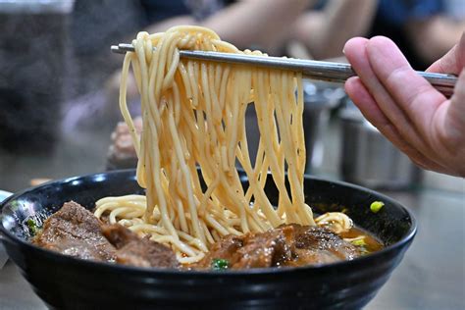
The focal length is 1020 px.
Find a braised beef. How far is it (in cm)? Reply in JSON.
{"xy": [282, 247], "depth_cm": 49.0}
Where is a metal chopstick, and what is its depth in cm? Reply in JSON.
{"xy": [302, 67], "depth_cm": 52.4}
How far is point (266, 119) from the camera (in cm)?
55.8
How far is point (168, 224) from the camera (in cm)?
54.4
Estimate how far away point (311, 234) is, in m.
0.534
